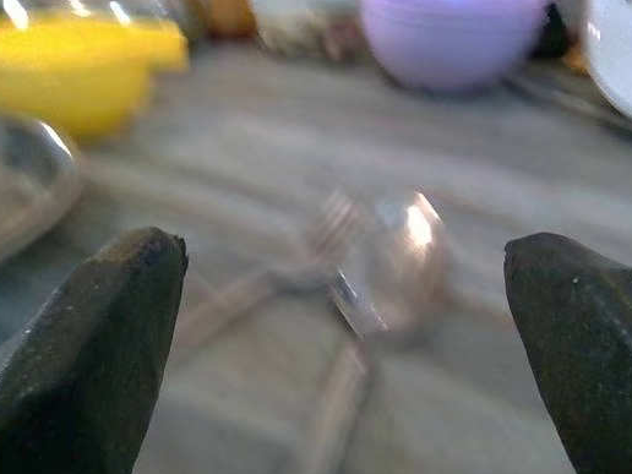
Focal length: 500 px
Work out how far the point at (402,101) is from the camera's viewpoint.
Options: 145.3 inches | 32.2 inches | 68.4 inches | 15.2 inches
15.2 inches
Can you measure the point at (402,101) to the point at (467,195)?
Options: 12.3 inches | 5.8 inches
5.8 inches
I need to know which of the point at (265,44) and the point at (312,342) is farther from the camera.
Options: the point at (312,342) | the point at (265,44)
the point at (265,44)
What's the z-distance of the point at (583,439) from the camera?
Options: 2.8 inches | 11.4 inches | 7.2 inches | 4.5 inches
2.8 inches
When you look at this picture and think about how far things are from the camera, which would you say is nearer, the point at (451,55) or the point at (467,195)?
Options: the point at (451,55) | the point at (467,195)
the point at (467,195)
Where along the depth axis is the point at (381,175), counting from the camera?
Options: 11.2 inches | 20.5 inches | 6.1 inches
11.2 inches
